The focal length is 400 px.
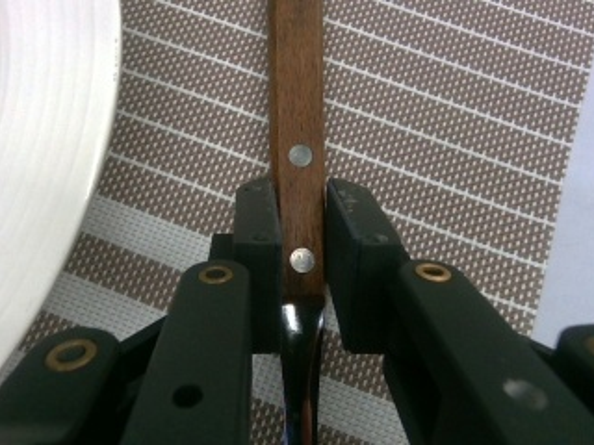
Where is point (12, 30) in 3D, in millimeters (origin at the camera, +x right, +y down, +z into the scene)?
(-66, -45, 89)

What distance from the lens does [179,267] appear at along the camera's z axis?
0.11 m

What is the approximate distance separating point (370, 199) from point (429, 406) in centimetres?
4.4

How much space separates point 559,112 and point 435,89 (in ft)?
0.13

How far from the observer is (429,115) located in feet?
0.40

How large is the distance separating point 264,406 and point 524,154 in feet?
0.34

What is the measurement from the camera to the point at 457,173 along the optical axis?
0.12 meters

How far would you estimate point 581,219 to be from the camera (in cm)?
12.0

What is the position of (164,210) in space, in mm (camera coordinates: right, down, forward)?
(-37, -3, 110)

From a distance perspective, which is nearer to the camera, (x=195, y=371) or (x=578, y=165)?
(x=195, y=371)

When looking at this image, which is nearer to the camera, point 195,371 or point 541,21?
point 195,371

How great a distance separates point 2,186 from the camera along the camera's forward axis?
80 millimetres

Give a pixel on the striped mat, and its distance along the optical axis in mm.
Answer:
(455,130), 123 mm

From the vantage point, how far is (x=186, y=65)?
4.70 inches

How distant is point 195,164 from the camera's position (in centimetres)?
11.4

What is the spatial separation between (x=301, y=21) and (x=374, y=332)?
0.08 meters

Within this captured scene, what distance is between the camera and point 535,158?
0.404 feet

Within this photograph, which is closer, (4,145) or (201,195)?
(4,145)
